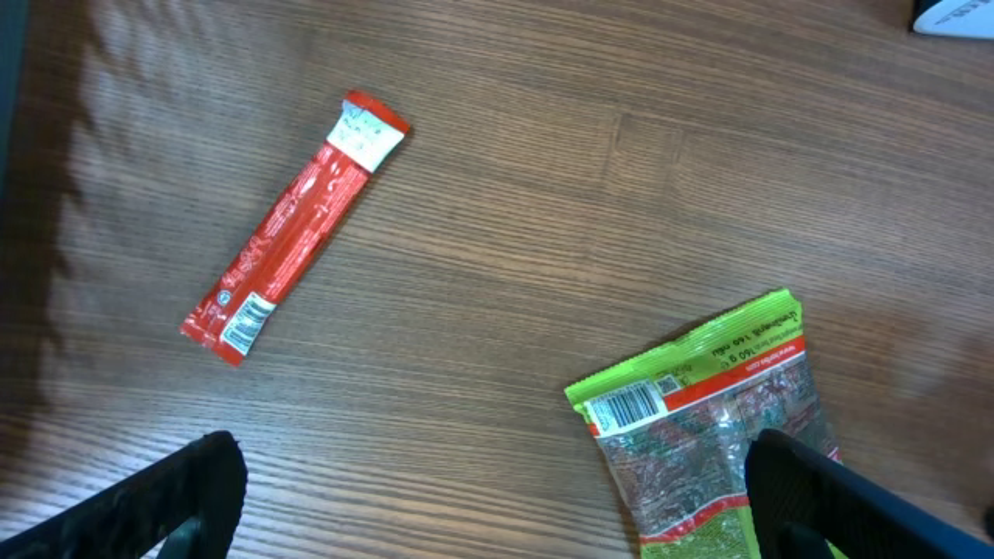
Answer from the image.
Q1. The gripper needs to line up with the red-and-white packet at (x=222, y=325); what side-to-side move does that take?
A1. left by 13.8 cm

Q2. Give the along-axis distance from the fingertip plane to the red-and-white packet at (x=222, y=325).
A2. 14.6 cm

